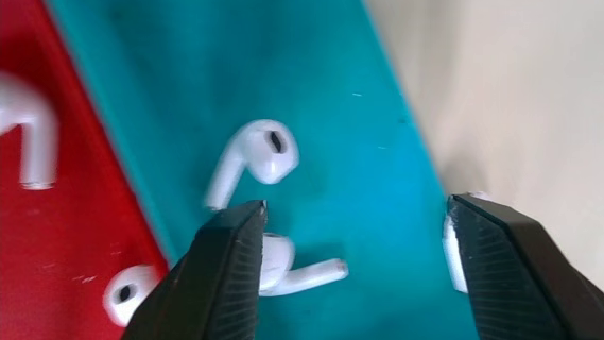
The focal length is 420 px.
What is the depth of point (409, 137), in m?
0.161
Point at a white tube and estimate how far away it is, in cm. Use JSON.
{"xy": [331, 270], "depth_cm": 15.2}
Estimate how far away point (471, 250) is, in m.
0.093
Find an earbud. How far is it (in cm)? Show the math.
Position in the image: (262, 147)
Endpoints: (213, 176), (293, 138)
Apparent size = sqrt((293 - 213)**2 + (176 - 138)**2) = 89 px
Physical size ~ 3.2 cm
Depth = focal length * physical size / apparent size = 420 * 3.2 / 89 = 15.1 cm
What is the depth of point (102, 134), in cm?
12.6
